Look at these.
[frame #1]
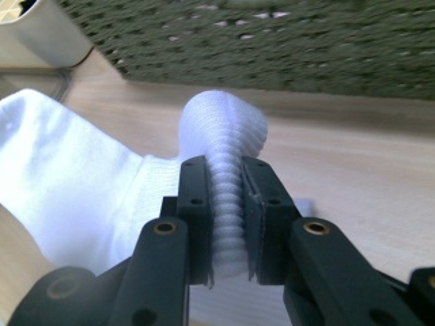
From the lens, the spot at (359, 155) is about 6.6 inches away.
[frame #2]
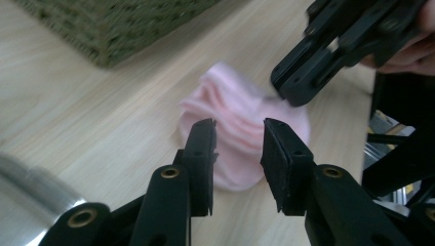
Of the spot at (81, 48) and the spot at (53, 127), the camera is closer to the spot at (53, 127).
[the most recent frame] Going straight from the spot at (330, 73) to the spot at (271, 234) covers 4.4 inches.
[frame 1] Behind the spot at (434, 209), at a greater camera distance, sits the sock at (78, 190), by 1.5 inches.
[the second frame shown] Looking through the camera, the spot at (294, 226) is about 6.2 inches away.
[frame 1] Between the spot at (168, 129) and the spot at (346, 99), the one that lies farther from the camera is the spot at (168, 129).
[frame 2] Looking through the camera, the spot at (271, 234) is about 5.9 inches away.
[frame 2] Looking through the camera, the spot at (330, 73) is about 5.4 inches away.
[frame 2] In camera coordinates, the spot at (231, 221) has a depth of 5.7 inches.
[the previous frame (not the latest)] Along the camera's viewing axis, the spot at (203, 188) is 3.2 inches out.
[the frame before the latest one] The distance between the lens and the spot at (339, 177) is 6.6 inches.
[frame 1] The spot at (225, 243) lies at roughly 3.4 inches from the camera.
